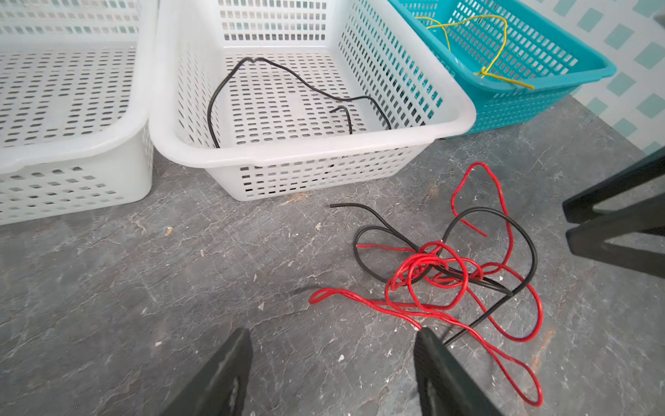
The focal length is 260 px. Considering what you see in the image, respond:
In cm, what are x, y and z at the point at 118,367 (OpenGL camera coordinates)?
(-15.1, -10.5, -18.2)

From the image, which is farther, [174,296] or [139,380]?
[174,296]

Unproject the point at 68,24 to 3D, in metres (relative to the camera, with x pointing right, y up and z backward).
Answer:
(-0.353, 0.229, -0.329)

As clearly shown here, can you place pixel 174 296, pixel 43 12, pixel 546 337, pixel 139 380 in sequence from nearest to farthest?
pixel 139 380 < pixel 174 296 < pixel 546 337 < pixel 43 12

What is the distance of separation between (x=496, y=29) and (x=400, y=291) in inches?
19.59

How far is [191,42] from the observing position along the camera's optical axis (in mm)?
268

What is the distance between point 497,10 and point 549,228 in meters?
0.387

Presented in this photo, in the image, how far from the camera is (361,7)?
372mm

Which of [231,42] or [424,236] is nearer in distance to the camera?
[424,236]

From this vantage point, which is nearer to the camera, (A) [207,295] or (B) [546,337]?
(A) [207,295]

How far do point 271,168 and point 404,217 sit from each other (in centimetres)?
16.2

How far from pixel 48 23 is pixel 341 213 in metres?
0.448

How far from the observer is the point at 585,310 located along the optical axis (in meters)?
0.264

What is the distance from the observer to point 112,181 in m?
0.198

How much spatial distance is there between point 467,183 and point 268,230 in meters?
0.255

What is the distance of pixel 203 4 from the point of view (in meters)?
0.342

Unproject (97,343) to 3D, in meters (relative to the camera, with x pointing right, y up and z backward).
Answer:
(-0.171, -0.092, -0.187)

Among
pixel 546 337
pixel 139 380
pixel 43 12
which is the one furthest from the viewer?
pixel 43 12

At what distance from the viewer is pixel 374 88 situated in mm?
352

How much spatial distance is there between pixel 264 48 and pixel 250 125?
16.8cm

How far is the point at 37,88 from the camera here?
0.290m

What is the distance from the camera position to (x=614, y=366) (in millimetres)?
239

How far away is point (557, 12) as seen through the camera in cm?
53.8
